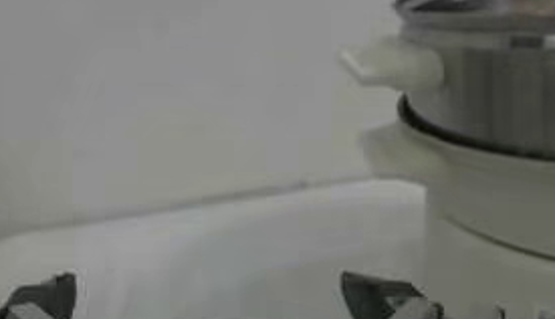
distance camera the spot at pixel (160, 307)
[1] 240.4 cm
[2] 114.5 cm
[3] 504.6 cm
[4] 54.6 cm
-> [4]
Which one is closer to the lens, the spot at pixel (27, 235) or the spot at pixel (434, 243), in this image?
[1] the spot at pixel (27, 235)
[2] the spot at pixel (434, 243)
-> [2]
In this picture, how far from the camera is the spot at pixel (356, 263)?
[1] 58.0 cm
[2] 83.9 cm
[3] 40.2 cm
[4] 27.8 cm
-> [1]
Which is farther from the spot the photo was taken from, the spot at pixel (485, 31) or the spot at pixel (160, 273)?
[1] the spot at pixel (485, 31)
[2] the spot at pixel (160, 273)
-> [2]
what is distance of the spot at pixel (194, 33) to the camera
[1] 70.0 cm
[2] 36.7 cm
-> [1]
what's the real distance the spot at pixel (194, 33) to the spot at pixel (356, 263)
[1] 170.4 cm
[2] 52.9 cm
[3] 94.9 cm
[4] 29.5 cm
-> [4]
